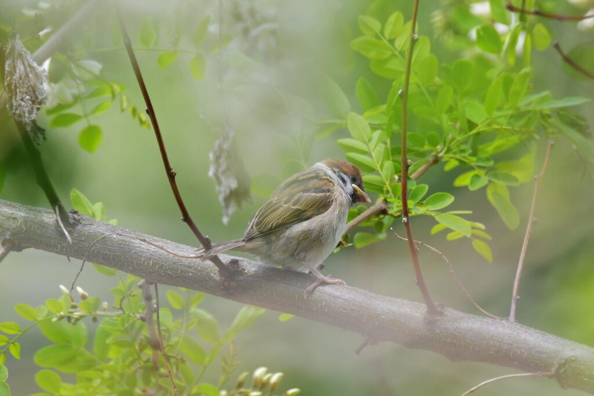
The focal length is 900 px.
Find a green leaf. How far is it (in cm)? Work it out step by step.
Position in the image: (65, 358)
Edge pixels: (33, 355), (96, 361)
Span in pixels = sqrt((96 - 33)^2 + (361 - 355)^2) = 63 px
True span: about 4.4 cm
Distance from the camera = focal length * true span / span in pixels = 900 * 4.4 / 63 = 62.9 cm
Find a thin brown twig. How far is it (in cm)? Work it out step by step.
Position in the image: (164, 152)
Edge pixels: (116, 7), (223, 276)
Span in pixels = sqrt((223 - 116)^2 + (276 - 7)^2) = 289 px
True span: about 16.5 cm
Distance from the camera = focal length * true span / span in pixels = 900 * 16.5 / 289 = 51.4 cm
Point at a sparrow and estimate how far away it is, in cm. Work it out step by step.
Position in the image: (302, 220)
Edge pixels: (203, 258), (361, 172)
Span in pixels = sqrt((361 - 203)^2 + (258 - 172)^2) = 180 px
True span: about 13.2 cm
Distance from the camera = focal length * true span / span in pixels = 900 * 13.2 / 180 = 66.0 cm
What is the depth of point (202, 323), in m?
0.67
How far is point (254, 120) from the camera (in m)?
0.71
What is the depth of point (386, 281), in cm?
86.5
